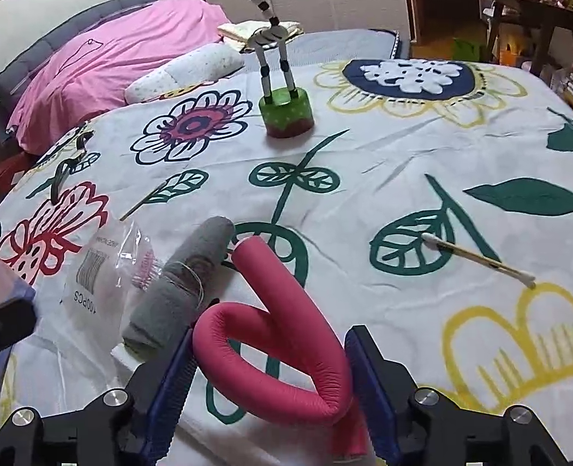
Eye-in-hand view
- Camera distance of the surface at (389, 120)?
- 27.7 centimeters.
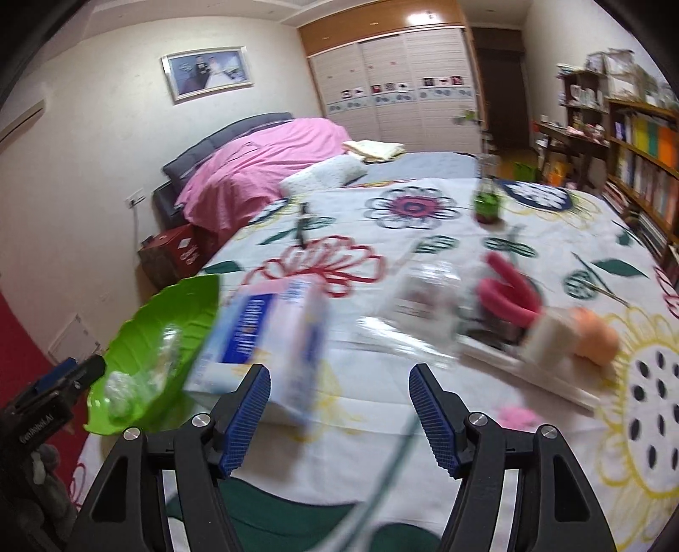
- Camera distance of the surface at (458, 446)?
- 6.5 centimeters.
